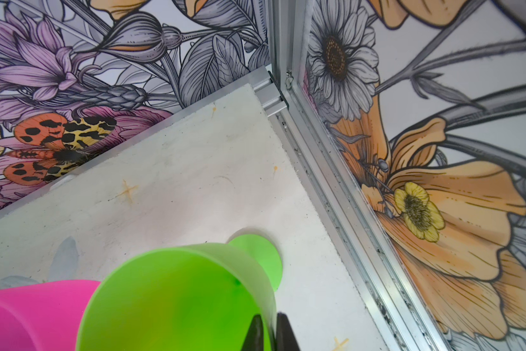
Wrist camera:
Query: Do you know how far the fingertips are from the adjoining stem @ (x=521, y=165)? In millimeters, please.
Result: Approx. 156 mm
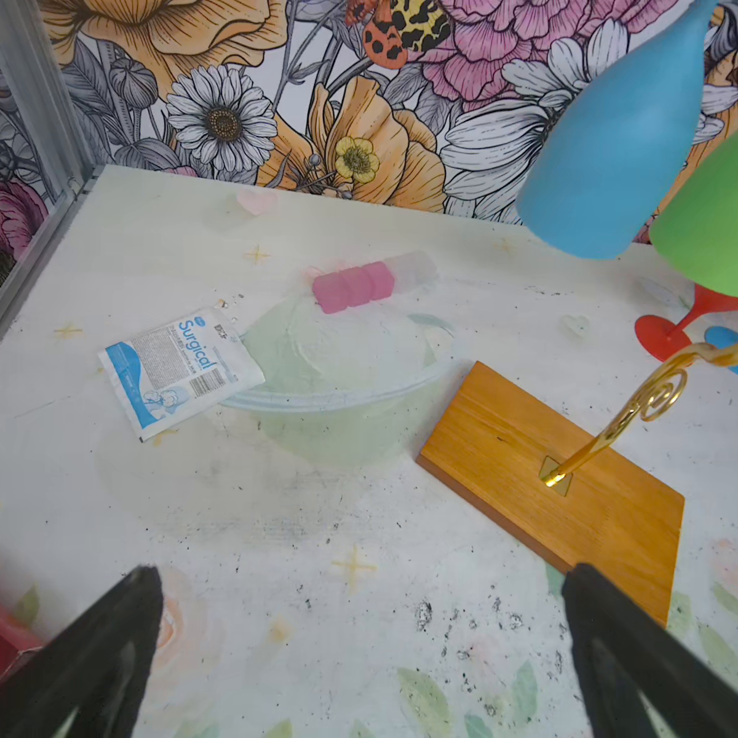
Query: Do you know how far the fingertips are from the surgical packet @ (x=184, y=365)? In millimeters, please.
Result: Approx. 325 mm
